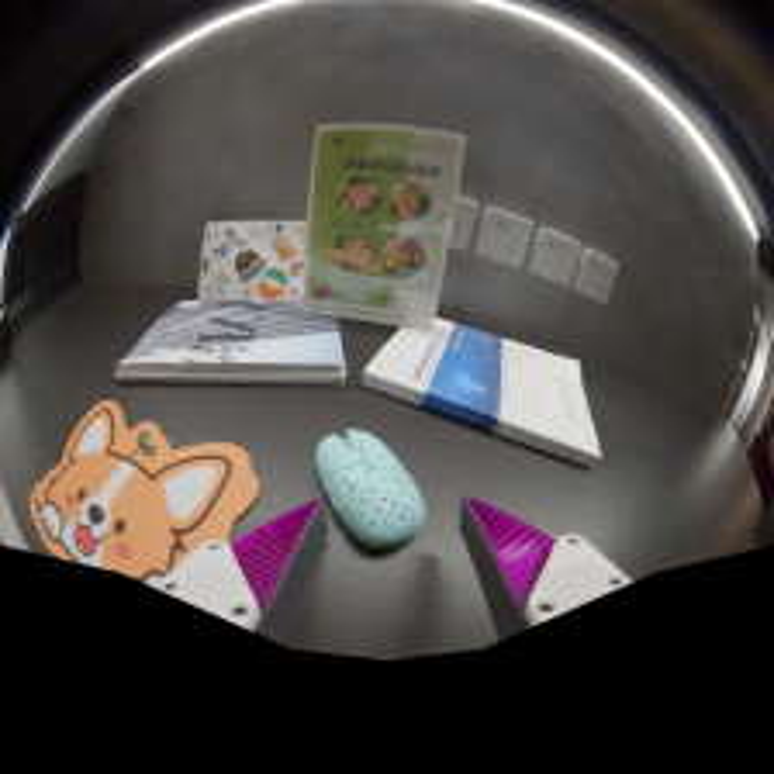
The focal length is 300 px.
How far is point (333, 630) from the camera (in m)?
0.133
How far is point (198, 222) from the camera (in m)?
0.454
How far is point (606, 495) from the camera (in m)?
0.254
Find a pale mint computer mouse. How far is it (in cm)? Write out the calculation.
Location: (367, 485)
Opposite edges: (337, 508), (398, 467)
Apparent size = sqrt((398 - 337)**2 + (508 - 467)**2) = 73 px
Physical size ~ 5.1 cm
Distance from the camera = focal length * physical size / apparent size = 300 * 5.1 / 73 = 21.0 cm
